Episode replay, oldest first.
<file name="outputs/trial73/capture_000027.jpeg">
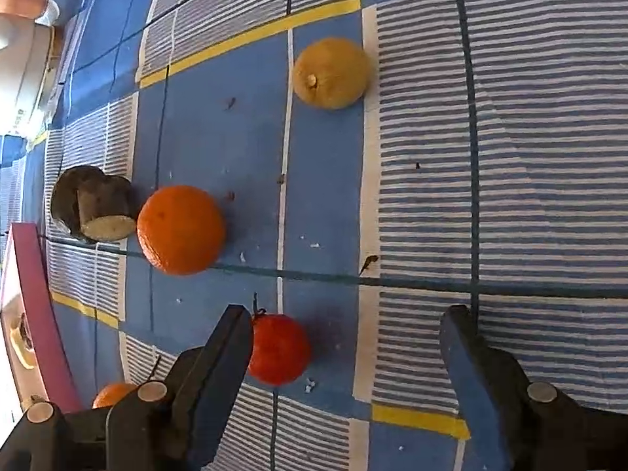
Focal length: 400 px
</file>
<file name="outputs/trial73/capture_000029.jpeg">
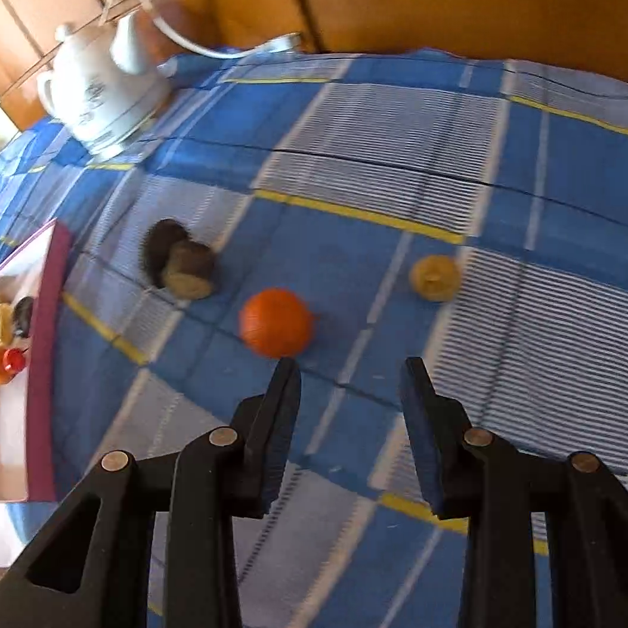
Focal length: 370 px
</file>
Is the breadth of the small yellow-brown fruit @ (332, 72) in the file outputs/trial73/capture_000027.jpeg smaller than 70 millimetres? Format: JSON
{"value": true}
